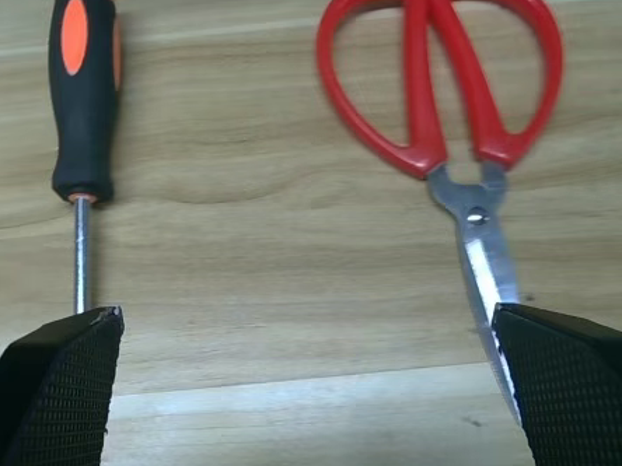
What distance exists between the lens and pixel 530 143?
0.667ft

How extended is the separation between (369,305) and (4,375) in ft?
0.43

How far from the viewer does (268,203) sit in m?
0.20

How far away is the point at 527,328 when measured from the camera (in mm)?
94

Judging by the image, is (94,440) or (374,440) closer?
(94,440)

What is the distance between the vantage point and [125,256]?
7.35 inches

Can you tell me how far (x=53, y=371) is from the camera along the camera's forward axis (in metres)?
0.07

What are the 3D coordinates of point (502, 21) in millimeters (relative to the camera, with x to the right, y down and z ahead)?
(74, -82, 226)

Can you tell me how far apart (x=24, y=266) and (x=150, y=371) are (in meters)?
0.06

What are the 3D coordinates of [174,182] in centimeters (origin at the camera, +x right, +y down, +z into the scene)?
(-4.9, -1.8, 19.8)

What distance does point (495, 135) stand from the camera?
203 mm

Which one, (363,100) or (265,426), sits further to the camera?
(363,100)

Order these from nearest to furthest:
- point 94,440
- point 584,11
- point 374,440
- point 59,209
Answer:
point 94,440, point 374,440, point 59,209, point 584,11

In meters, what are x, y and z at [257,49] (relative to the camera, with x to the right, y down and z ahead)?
(-0.021, -0.071, 0.218)

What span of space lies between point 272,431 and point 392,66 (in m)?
0.14

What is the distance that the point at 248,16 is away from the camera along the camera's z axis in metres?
0.22

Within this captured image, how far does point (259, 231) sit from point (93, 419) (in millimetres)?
114

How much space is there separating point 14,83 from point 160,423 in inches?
5.69

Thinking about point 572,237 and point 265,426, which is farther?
point 572,237

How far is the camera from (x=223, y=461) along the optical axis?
0.538 ft

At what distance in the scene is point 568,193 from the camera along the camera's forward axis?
0.20 meters

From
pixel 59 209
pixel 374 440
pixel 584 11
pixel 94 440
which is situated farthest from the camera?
pixel 584 11

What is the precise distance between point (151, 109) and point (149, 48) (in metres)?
0.03
